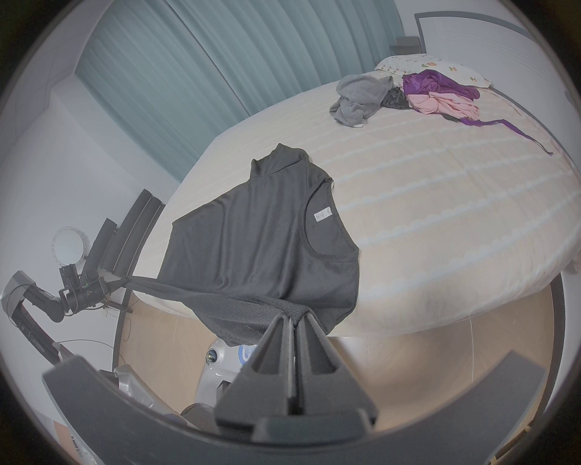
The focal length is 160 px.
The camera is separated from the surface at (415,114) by 320 millimeters.
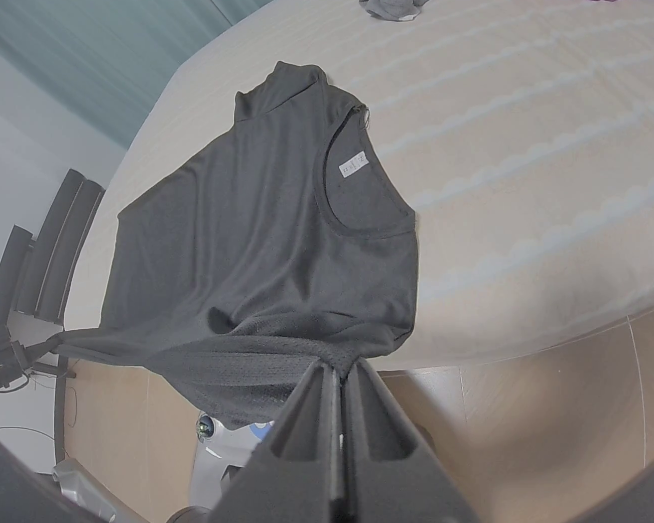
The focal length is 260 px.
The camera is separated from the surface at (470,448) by 435 millimeters.
